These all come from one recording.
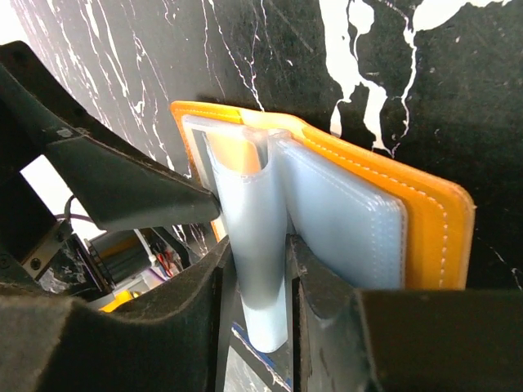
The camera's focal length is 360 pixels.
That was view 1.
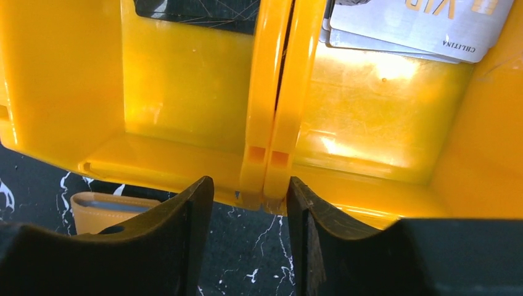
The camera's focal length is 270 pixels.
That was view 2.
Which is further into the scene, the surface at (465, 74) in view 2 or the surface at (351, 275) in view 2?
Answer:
the surface at (465, 74) in view 2
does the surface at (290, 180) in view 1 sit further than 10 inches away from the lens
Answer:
no
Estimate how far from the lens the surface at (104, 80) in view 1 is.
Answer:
roughly 11.5 inches
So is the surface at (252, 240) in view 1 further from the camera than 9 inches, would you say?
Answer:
no
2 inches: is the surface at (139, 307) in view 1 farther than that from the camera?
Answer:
yes
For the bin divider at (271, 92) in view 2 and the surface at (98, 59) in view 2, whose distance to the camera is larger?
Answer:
the surface at (98, 59) in view 2
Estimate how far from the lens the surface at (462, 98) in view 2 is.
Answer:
roughly 6.3 inches
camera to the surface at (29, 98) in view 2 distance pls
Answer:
roughly 4.9 inches
